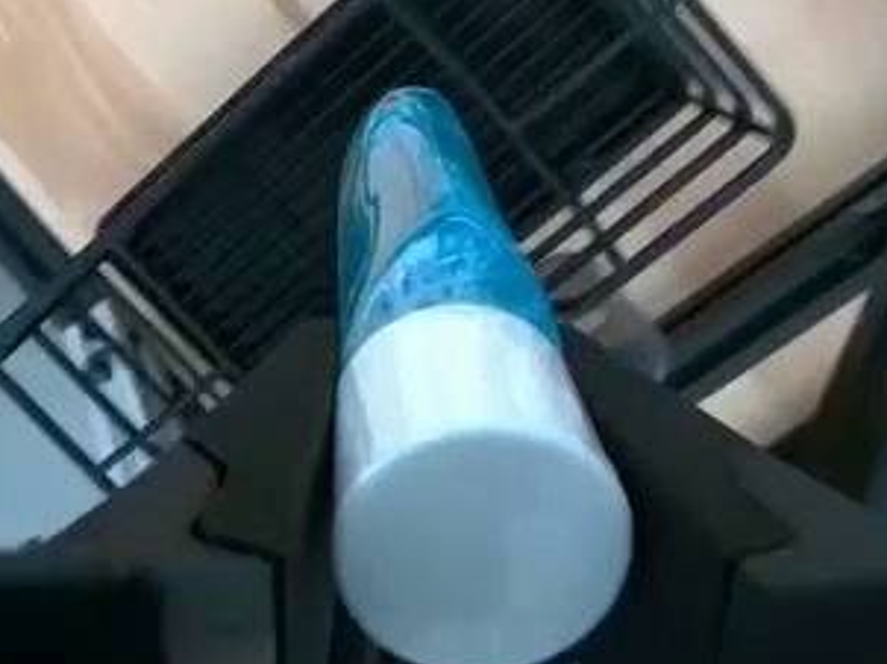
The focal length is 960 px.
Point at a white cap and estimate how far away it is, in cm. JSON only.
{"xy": [480, 515], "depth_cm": 6.9}
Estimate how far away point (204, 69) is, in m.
0.279
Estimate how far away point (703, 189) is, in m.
0.275
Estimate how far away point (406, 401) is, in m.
0.074
